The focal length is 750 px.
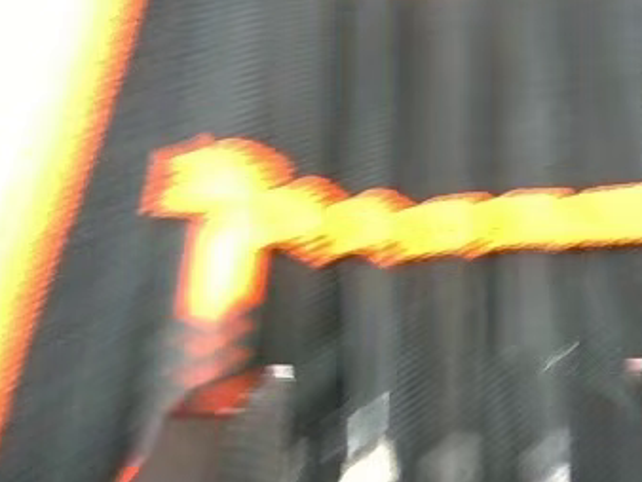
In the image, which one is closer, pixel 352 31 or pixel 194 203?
pixel 194 203

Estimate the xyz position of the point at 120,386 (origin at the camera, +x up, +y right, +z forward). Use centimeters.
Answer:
(-2.1, -2.8, 10.9)

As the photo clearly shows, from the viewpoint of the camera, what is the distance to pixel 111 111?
128mm

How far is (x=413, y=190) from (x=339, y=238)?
0.059 ft

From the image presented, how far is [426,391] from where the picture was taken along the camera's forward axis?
0.120m

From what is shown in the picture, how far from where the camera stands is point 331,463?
0.113m

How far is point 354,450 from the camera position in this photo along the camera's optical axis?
0.115 metres

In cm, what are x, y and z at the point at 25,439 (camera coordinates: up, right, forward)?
(-2.7, -4.0, 10.3)

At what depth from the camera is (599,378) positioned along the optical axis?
119 mm

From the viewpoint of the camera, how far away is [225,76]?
142 millimetres

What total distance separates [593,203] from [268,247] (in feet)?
0.194

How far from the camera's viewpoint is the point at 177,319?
118mm

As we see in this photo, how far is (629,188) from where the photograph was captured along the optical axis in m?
0.135

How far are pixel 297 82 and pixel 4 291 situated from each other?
0.217 ft

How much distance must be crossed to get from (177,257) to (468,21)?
0.286 feet

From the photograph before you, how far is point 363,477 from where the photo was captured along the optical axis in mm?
114

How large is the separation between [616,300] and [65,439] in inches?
3.56

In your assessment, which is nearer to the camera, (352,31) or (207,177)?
(207,177)

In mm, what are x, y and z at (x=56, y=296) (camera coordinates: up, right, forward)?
(-9, -40, 117)

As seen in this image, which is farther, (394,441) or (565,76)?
(565,76)
